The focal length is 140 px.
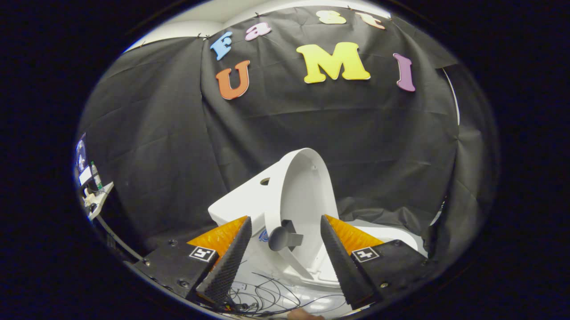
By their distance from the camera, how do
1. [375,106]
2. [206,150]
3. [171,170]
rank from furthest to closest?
[206,150], [171,170], [375,106]

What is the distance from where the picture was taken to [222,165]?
1211mm

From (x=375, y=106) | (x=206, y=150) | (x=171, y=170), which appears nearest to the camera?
(x=375, y=106)

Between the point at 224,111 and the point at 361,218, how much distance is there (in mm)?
1569

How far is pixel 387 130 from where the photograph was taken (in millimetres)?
752

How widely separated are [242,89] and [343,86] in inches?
28.31

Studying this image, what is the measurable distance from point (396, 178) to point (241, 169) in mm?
1293

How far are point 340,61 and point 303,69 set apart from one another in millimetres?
255

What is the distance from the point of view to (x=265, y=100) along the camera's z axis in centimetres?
92.1

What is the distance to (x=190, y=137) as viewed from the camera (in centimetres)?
99.4

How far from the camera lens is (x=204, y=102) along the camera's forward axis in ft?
3.303

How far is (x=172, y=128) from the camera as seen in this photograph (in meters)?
0.846

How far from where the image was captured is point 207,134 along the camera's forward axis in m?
1.102

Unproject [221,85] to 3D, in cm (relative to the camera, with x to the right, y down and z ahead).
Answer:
(-57.3, -74.8, 93.7)

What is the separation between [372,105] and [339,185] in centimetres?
70.7

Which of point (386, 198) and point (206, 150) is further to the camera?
point (206, 150)

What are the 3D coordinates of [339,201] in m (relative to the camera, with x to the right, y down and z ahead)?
(0.419, 0.371, 1.102)

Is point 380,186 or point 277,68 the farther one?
point 380,186

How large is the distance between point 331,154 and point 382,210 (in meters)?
0.718

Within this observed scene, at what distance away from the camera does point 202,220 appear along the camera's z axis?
1.095 metres

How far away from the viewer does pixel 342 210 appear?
114.0cm

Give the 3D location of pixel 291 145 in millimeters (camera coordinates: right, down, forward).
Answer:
(20, -139, 1010)

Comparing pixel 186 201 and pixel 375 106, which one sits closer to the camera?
pixel 375 106
